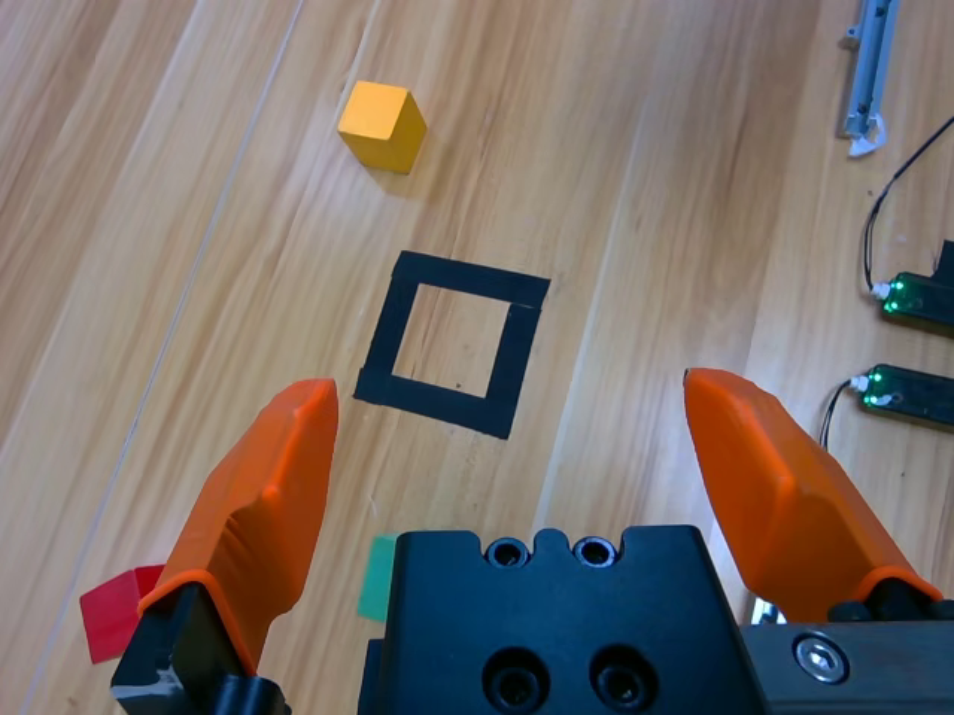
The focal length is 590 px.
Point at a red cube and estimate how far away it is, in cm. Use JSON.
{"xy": [118, 611], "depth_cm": 33.1}
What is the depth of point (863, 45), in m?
0.34
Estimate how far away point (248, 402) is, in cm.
39.0
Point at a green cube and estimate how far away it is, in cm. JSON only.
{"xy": [376, 578], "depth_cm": 30.1}
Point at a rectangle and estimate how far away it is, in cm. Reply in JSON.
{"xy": [474, 277], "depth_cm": 37.4}
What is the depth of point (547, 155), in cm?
38.3
